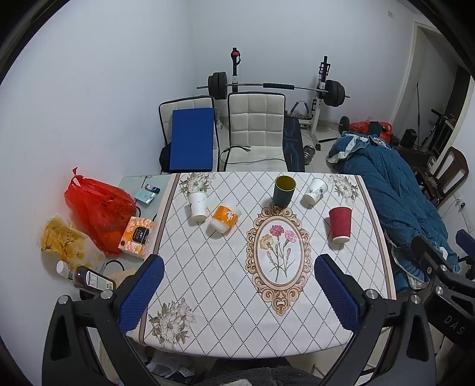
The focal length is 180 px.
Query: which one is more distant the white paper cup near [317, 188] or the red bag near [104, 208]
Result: The white paper cup sits farther back.
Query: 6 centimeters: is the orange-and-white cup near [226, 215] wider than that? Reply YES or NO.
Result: YES
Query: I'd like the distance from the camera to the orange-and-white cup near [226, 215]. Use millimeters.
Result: The depth is 560 millimeters.
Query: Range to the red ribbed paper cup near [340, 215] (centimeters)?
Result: Around 53.8 centimeters.
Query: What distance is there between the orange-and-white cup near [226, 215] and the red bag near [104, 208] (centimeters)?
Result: Approximately 42.4 centimeters.
